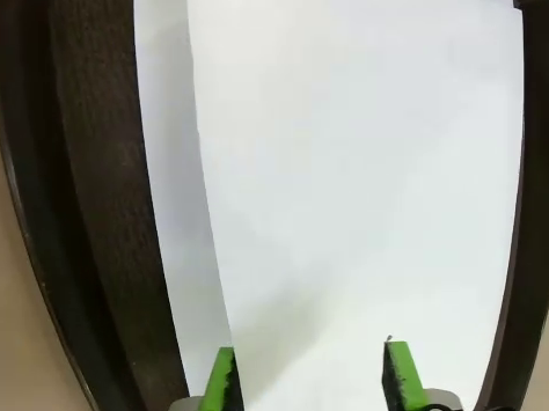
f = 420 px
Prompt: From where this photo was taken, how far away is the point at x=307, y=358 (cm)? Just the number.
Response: 20.3

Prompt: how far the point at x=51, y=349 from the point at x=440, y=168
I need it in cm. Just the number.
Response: 21.1

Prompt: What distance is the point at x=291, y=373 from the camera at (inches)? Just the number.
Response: 7.9

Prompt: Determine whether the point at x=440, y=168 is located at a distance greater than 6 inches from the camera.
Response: yep

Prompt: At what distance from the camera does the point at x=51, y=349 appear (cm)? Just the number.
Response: 16.1

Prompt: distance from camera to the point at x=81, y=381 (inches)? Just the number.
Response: 6.0

